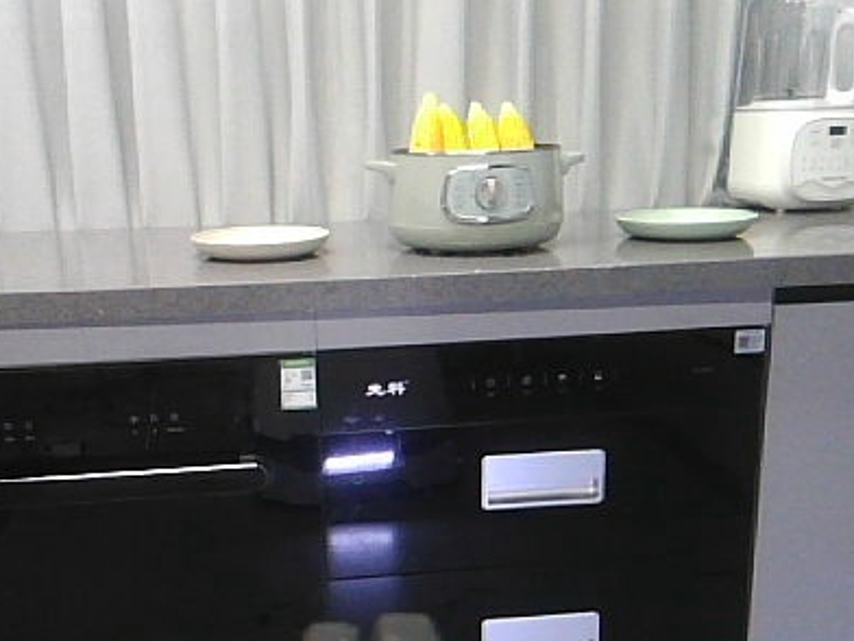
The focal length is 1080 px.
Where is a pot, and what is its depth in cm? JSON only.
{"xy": [467, 199], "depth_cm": 139.9}
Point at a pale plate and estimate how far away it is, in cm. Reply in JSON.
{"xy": [279, 238], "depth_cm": 157.6}
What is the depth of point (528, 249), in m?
1.481
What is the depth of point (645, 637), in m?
1.518
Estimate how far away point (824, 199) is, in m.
1.785
